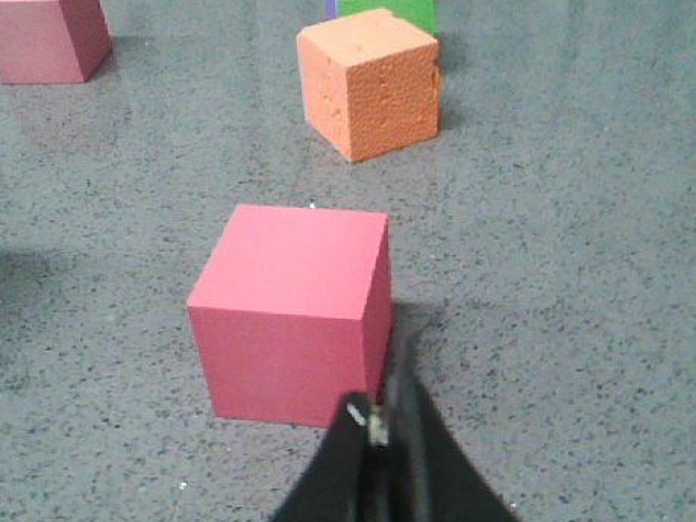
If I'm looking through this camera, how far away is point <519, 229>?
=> Around 375 mm.
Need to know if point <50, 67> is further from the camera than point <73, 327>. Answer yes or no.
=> Yes.
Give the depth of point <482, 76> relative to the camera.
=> Around 509 mm.
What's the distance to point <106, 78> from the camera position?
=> Around 538 mm.
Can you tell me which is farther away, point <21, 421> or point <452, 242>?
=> Point <452, 242>.
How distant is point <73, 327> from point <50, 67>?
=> Around 262 mm.
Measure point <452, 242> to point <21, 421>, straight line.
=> Around 206 mm.
